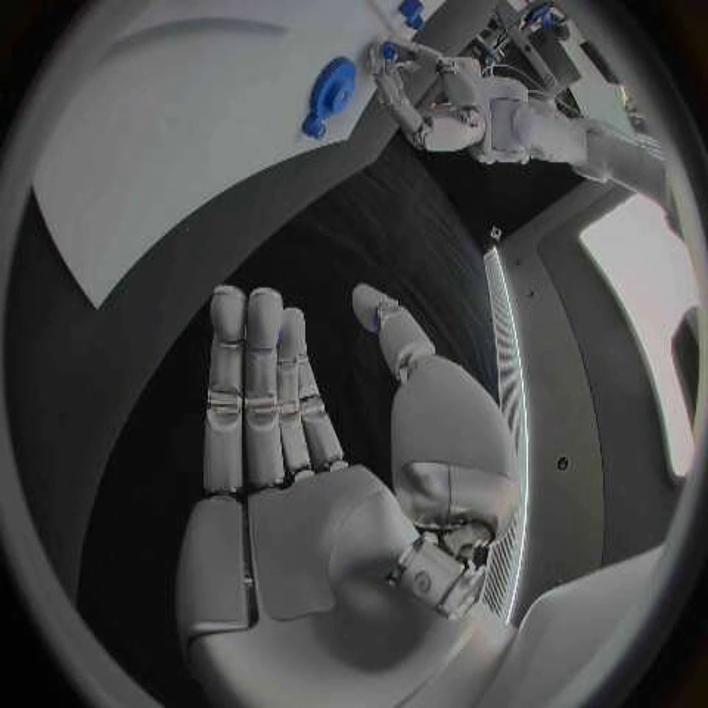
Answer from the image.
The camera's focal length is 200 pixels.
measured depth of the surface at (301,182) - 276 millimeters
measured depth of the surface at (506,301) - 2080 millimeters
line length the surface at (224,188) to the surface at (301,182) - 185 millimeters
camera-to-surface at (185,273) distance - 154 millimeters
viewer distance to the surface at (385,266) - 982 millimeters
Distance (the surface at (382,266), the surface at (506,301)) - 2178 millimeters
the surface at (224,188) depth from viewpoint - 129 millimeters
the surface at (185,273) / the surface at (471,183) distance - 3474 millimeters
